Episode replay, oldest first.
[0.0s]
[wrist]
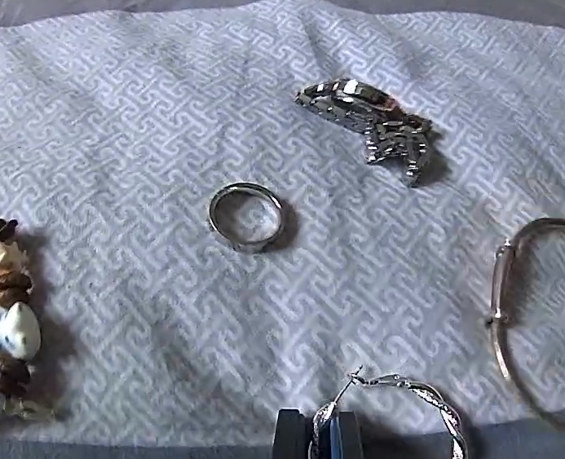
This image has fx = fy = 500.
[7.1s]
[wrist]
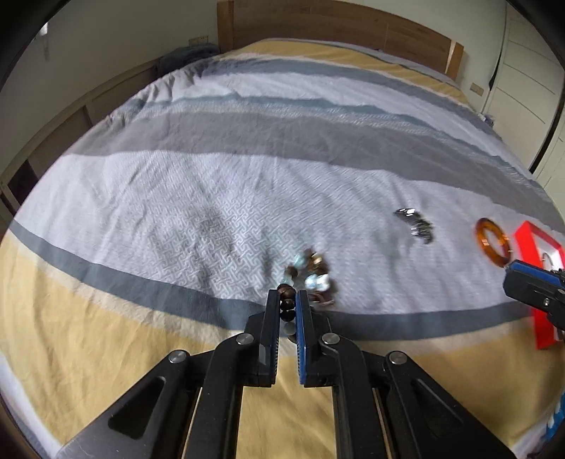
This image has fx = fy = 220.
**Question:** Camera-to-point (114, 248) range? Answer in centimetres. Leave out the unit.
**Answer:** 16.0

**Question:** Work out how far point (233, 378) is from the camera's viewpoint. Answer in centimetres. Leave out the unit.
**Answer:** 5.9

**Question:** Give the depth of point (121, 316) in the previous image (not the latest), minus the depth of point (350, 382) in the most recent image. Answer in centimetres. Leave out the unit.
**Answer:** 6.1

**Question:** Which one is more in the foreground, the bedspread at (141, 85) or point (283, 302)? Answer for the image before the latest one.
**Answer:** point (283, 302)

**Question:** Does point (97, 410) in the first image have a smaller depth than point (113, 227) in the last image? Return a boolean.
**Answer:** True

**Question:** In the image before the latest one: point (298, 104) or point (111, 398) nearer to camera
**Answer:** point (111, 398)

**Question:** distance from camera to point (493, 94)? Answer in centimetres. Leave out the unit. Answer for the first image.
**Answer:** 18.1

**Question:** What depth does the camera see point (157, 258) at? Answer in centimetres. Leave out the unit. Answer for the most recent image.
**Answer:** 16.1

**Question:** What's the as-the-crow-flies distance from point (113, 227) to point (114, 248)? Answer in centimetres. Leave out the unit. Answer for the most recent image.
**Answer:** 3.0

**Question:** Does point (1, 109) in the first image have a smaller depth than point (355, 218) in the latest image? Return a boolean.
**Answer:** True

